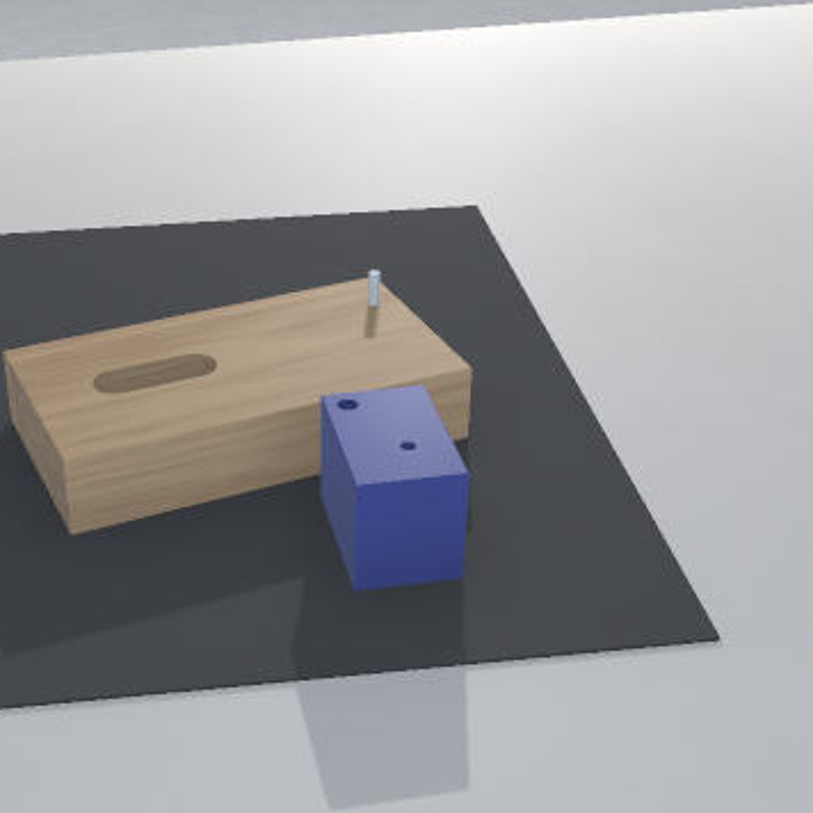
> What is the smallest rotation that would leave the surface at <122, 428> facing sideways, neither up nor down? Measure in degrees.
Roughly 90 deg.
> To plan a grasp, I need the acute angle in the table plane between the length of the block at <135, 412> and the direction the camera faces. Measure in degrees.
Roughly 62 deg.
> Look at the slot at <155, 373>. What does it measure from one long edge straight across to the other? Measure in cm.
Roughly 2.2 cm.
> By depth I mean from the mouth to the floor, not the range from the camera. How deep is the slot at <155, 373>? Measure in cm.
Roughly 1.0 cm.
